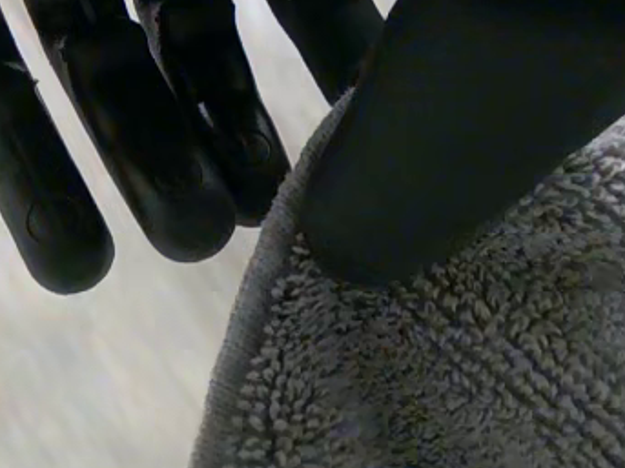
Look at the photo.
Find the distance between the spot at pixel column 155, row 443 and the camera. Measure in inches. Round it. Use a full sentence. In camera coordinates, the spot at pixel column 155, row 443 has a depth of 26 inches.
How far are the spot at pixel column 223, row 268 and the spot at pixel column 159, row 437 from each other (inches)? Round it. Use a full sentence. The straight-line distance between the spot at pixel column 223, row 268 and the spot at pixel column 159, row 437 is 7 inches.
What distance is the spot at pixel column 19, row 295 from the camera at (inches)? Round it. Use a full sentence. Measured from the camera, the spot at pixel column 19, row 295 is 26 inches away.
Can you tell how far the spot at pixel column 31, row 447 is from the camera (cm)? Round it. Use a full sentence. Looking through the camera, the spot at pixel column 31, row 447 is about 64 centimetres away.
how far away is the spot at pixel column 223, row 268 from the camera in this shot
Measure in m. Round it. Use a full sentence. Along the camera's viewing axis, the spot at pixel column 223, row 268 is 0.72 metres out.
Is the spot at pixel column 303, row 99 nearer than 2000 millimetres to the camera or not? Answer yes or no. yes
